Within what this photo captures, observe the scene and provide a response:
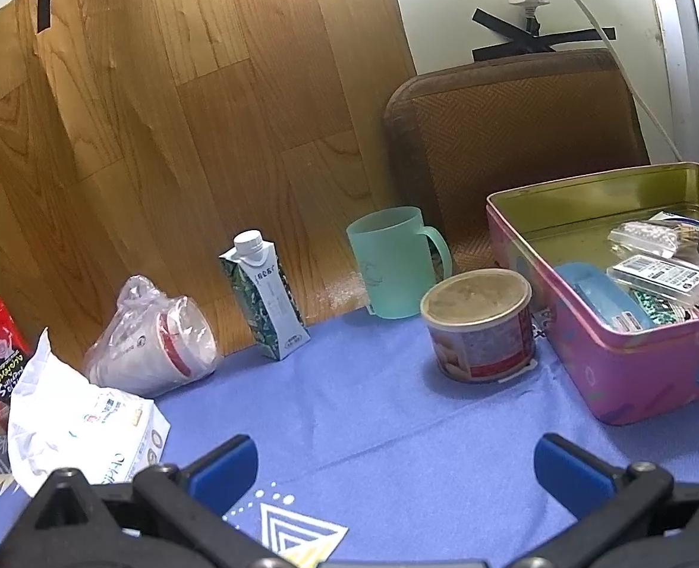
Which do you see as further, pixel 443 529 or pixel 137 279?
pixel 137 279

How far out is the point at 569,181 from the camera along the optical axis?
17.34 inches

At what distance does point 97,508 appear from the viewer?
69mm

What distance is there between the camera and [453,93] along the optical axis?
452mm

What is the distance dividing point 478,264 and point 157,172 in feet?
1.253

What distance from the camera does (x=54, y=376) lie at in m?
0.295

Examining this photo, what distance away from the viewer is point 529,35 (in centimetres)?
45.2

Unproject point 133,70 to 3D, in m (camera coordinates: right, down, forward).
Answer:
(-0.248, -0.244, 0.413)

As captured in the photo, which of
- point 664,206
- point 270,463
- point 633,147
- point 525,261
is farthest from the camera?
point 633,147

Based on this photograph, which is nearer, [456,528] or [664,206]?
[456,528]

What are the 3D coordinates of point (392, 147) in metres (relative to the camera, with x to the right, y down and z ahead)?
(0.046, -0.156, 0.485)

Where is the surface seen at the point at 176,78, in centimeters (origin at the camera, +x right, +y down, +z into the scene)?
(-19.6, -23.0, 42.6)

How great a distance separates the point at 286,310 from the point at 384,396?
0.152m

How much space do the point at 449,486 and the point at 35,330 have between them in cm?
55.4

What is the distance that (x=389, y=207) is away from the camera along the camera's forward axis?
0.514 metres

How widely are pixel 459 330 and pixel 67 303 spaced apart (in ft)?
1.599

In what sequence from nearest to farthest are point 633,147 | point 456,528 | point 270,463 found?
point 456,528, point 270,463, point 633,147

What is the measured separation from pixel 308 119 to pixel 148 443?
364 millimetres

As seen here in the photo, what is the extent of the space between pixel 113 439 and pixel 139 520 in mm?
258

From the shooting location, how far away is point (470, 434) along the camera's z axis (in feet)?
0.863

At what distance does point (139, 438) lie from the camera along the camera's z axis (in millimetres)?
307

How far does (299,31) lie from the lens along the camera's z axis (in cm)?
42.8

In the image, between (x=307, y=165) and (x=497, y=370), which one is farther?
(x=307, y=165)
